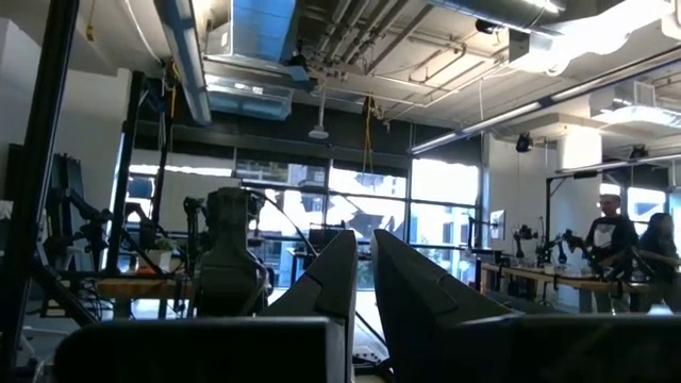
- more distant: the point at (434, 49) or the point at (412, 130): point at (412, 130)
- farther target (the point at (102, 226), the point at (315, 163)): point at (315, 163)
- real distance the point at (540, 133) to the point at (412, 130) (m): 1.93
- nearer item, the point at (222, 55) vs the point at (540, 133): point at (222, 55)
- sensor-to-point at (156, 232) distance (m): 2.34
